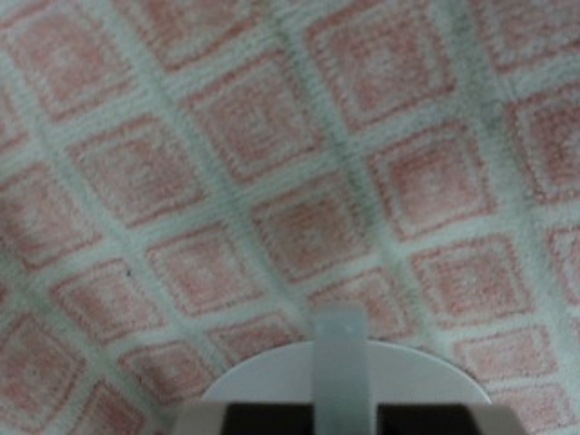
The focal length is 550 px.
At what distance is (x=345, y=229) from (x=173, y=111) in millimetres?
35

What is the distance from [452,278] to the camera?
0.10 meters

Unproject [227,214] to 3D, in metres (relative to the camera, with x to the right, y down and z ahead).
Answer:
(-0.013, 0.000, 0.098)

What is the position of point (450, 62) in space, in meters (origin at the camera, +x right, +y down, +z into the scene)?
(0.022, -0.022, 0.081)

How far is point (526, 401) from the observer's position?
12.3cm

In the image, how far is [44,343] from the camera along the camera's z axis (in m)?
0.11

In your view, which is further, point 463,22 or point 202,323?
point 202,323

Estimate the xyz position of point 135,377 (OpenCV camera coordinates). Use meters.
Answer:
(-0.036, 0.035, 0.122)

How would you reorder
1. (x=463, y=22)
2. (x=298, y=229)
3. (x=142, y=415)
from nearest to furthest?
(x=463, y=22) < (x=298, y=229) < (x=142, y=415)

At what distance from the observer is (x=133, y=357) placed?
12.0cm

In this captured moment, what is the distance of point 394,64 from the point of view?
8.2 cm

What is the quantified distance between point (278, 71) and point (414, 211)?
0.107 ft

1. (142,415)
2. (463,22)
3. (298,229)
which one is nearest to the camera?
(463,22)

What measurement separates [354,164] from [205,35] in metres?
0.03

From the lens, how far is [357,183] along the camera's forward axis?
9.3 cm

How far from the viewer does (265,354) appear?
0.12 metres

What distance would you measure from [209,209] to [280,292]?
0.072 ft

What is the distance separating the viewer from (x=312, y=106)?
0.287 ft

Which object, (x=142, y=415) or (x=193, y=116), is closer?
(x=193, y=116)

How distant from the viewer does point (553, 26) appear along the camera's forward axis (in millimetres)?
76

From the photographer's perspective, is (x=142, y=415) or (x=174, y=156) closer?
(x=174, y=156)

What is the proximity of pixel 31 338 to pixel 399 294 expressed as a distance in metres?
0.07

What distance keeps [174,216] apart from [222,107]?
2.3cm
